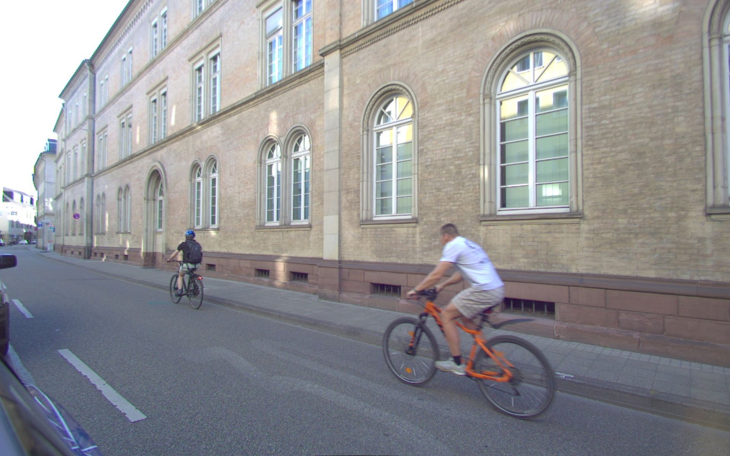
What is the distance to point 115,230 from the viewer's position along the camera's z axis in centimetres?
2332

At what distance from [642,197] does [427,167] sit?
341 centimetres

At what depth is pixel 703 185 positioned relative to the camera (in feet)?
14.9

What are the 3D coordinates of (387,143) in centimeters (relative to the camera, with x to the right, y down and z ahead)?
(66, -190, 889)

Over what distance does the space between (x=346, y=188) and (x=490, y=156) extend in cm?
345

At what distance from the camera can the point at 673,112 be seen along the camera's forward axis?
4.73 metres

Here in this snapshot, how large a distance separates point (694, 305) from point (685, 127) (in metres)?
2.11

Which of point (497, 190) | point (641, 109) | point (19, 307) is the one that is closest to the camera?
point (641, 109)

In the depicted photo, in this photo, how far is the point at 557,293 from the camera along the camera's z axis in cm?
550

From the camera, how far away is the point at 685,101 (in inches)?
185

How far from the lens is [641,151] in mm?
4951

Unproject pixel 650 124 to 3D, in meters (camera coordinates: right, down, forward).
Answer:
(3.76, -1.29, 4.90)

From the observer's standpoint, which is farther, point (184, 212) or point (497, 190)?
point (184, 212)

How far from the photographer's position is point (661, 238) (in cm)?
477

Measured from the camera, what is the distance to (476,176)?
6.56 m

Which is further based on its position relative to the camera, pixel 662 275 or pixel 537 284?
pixel 537 284

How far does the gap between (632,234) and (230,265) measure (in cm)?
1135

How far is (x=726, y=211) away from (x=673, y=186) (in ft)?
1.89

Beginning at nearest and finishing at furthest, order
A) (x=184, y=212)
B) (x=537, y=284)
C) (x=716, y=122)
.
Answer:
(x=716, y=122) < (x=537, y=284) < (x=184, y=212)

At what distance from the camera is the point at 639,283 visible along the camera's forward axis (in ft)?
16.2

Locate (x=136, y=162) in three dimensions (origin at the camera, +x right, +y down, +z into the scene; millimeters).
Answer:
(-12237, -3433, 20812)

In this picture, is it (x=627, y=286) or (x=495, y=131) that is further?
(x=495, y=131)

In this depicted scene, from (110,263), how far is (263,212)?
1687cm
